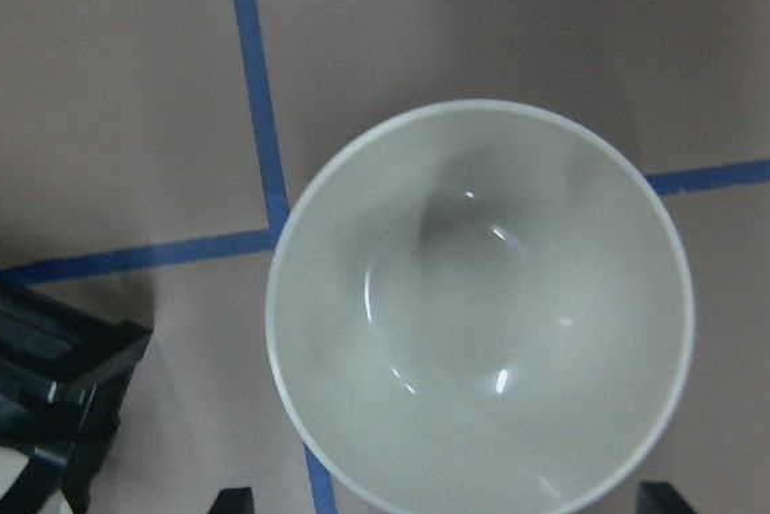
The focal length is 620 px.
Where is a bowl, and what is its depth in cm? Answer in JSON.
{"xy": [479, 291], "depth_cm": 28.7}
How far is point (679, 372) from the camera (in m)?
0.223
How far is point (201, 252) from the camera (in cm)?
28.4
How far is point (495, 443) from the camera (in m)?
0.265
